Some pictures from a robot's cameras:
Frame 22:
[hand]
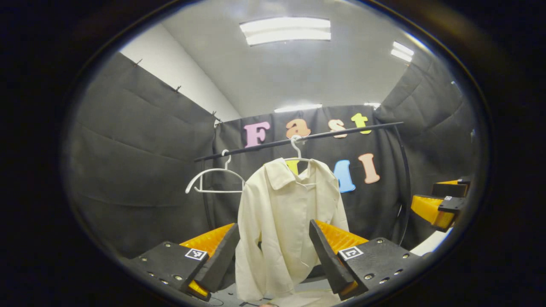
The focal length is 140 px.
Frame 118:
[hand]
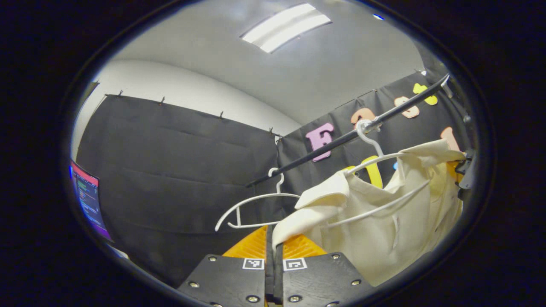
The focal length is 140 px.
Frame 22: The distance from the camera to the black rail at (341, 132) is 18.2 in.
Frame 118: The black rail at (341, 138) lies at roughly 10.8 in from the camera.
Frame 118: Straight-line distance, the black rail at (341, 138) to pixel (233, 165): 34.8 in.
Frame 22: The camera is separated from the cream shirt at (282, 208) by 14.3 in.
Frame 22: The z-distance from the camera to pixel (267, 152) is 48.8 in.
